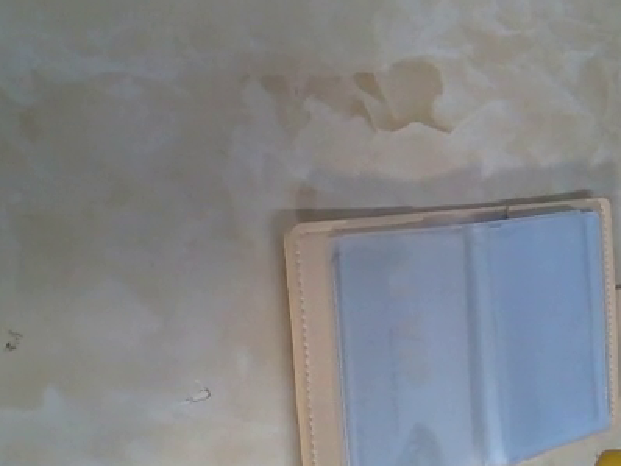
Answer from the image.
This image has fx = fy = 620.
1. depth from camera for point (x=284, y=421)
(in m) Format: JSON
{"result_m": 0.201}
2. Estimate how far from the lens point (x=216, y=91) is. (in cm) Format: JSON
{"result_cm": 19.2}
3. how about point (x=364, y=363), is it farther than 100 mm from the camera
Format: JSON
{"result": true}
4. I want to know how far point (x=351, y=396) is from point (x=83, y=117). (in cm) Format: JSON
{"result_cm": 12.6}
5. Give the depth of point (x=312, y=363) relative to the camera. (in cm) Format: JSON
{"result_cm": 20.5}
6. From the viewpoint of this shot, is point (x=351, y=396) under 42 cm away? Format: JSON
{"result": true}
